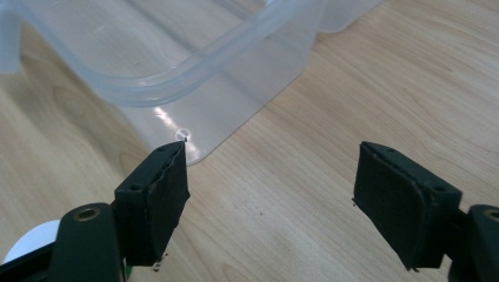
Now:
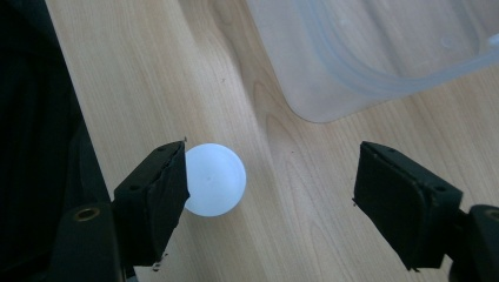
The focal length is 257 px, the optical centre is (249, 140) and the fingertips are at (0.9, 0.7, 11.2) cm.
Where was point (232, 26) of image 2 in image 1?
[85, 116]
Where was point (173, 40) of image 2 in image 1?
[26, 150]
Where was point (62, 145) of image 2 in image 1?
out of view
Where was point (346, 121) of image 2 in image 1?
[219, 151]
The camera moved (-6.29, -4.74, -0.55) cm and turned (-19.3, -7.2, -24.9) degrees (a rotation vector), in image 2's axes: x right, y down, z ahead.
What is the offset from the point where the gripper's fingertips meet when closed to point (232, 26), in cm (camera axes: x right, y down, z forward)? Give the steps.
Match in image 1: (85, 116)
Lens distortion: small
Without the rotation = (85, 116) rotated by (19.3, 7.2, 24.9) degrees = (153, -38)
Parallax in x = 153 − 232 = -79 px
Pixels from centre = 153 − 249 = -96 px
Depth = (focal length × move right − pixels from centre × move ahead) / parallax = (257 × (-6.29) − (-96) × (-0.55)) / (-79) = (-1616.53 − 52.8) / (-79) = -1669.33 / (-79) = 21.1 cm
Right of the camera = (x − centre x) × depth / focal length = (232 − 249) × 21.1 / 257 = -1.4 cm
Down from the camera = (y − centre y) × depth / focal length = (26 − 140) × 21.1 / 257 = -9.4 cm
From the fingertips = (right, down, depth) − fingertips = (-1.4, -9.4, 21.1) − (0.9, 0.7, 11.2) = (-2.3, -10.1, 9.9) cm
Between the fingers? no
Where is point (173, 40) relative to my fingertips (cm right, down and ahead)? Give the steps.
Match in image 1: (26, 150)
Lens distortion: small
Without the rotation = (26, 150) rotated by (19.3, 7.2, 24.9) degrees = (92, -24)
Parallax in x = 92 − 173 = -81 px
Pixels from centre = 92 − 249 = -157 px
Depth = (focal length × move right − pixels from centre × move ahead) / parallax = (257 × (-6.29) − (-157) × (-0.55)) / (-81) = (-1616.53 − 86.35) / (-81) = -1702.88 / (-81) = 21.0 cm
Right of the camera = (x − centre x) × depth / focal length = (173 − 249) × 21.0 / 257 = -6.2 cm
Down from the camera = (y − centre y) × depth / focal length = (40 − 140) × 21.0 / 257 = -8.2 cm
From the fingertips = (right, down, depth) − fingertips = (-6.2, -8.2, 21.0) − (0.9, 0.7, 11.2) = (-7.1, -8.9, 9.8) cm
Between the fingers? no
